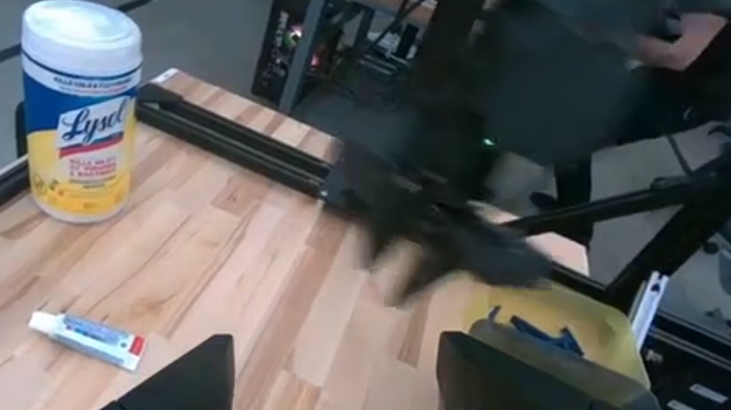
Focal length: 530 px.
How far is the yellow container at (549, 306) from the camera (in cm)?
59.6
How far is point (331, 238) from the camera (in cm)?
70.2
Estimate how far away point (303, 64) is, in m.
2.159
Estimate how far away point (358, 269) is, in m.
0.669
